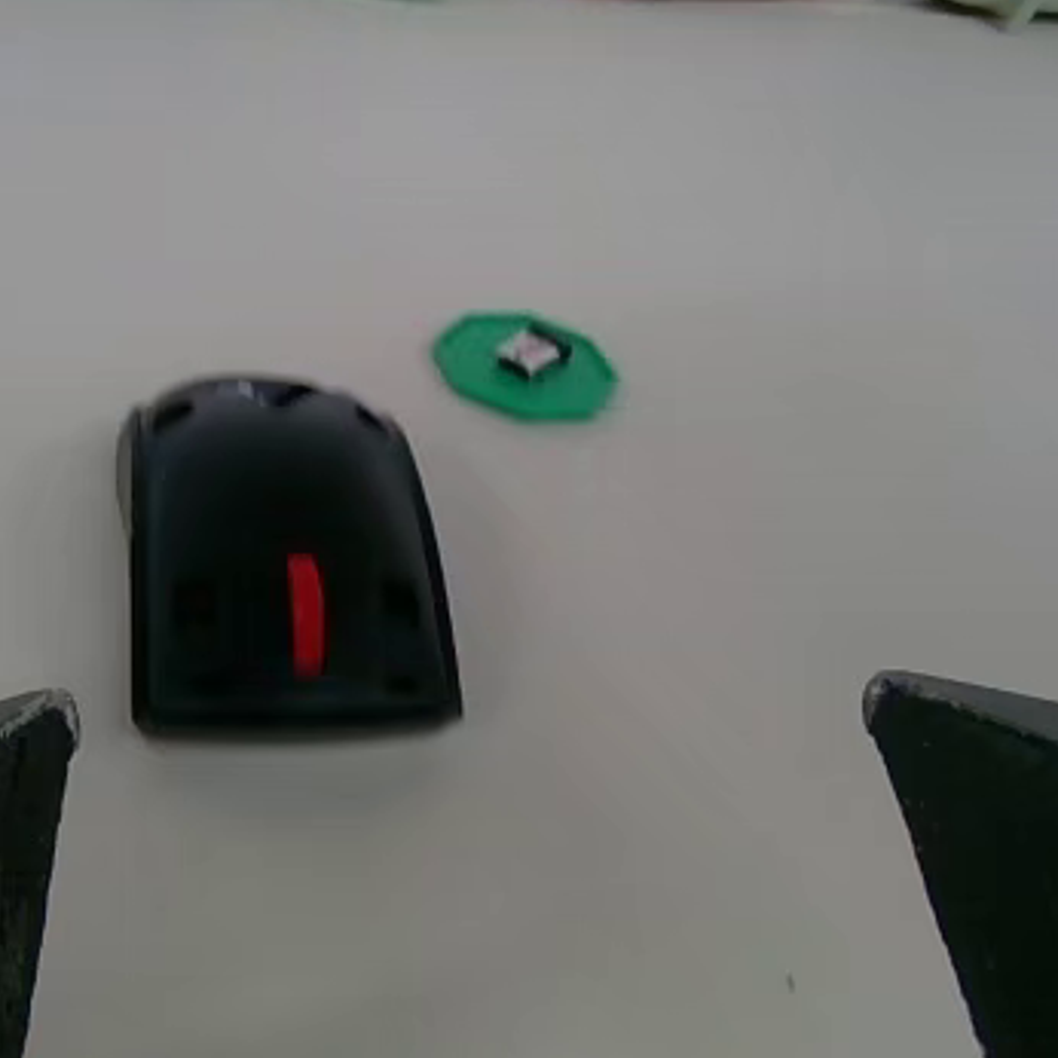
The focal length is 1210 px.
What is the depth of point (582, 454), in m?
0.277
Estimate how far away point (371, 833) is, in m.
0.191
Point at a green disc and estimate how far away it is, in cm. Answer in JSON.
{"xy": [576, 380], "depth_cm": 29.7}
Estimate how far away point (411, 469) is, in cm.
24.1
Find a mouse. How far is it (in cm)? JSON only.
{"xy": [288, 600], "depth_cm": 20.7}
